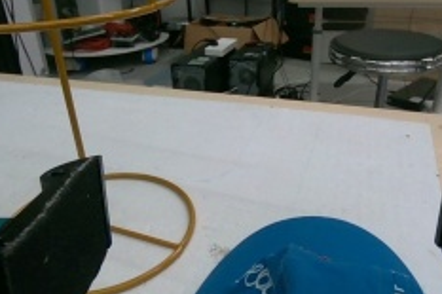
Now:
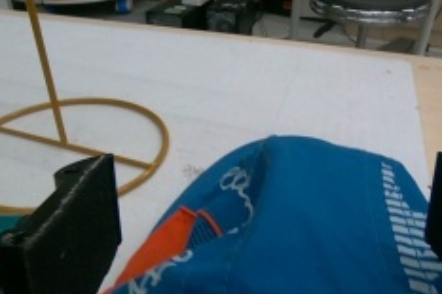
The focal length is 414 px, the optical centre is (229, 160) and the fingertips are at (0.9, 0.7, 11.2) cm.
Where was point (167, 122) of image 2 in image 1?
[193, 197]
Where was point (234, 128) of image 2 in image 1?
[257, 203]
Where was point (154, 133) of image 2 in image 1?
[181, 210]
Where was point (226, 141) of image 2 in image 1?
[250, 217]
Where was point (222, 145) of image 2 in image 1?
[247, 222]
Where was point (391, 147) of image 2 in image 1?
[411, 220]
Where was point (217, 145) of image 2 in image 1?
[241, 222]
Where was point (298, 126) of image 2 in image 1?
[320, 199]
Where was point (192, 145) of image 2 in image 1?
[217, 222]
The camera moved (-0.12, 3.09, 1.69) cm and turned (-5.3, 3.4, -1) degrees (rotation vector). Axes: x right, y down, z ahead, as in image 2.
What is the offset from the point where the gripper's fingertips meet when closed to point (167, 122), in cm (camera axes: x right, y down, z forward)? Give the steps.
Same point in image 1: (193, 197)
Lens distortion: small
Without the rotation = (193, 197) rotated by (5.3, -3.4, 1) degrees = (168, 158)
Disparity in y = 158 − 122 = 36 px
Pixels from centre = 158 − 160 = -2 px
Depth = (focal length × move down − pixels from centre × move ahead) ÷ disparity = (414 × 3.09 − (-2) × 1.69) ÷ 36 = (1279.26 − (-3.38)) ÷ 36 = 1282.64 ÷ 36 = 35.6 cm
Right of the camera = (x − centre x) × depth ÷ focal length = (167 − 229) × 35.6 ÷ 414 = -5.3 cm
Down from the camera = (y − centre y) × depth ÷ focal length = (122 − 160) × 35.6 ÷ 414 = -3.3 cm
Offset = (right, down, depth) − fingertips = (-5.3, -3.3, 35.6) − (0.9, 0.7, 11.2) = (-6.2, -4.0, 24.4) cm
Between the fingers? no
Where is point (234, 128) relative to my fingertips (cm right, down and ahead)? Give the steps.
Same point in image 1: (257, 203)
Lens distortion: small
Without the rotation = (257, 203) rotated by (5.3, -3.4, 1) degrees = (232, 165)
Disparity in y = 165 − 128 = 37 px
Pixels from centre = 165 − 160 = 5 px
Depth = (focal length × move down − pixels from centre × move ahead) ÷ disparity = (414 × 3.09 − 5 × 1.69) ÷ 37 = (1279.26 − 8.45) ÷ 37 = 1270.81 ÷ 37 = 34.3 cm
Right of the camera = (x − centre x) × depth ÷ focal length = (234 − 229) × 34.3 ÷ 414 = 0.4 cm
Down from the camera = (y − centre y) × depth ÷ focal length = (128 − 160) × 34.3 ÷ 414 = -2.7 cm
Offset = (right, down, depth) − fingertips = (0.4, -2.7, 34.3) − (0.9, 0.7, 11.2) = (-0.5, -3.4, 23.1) cm
Between the fingers? no
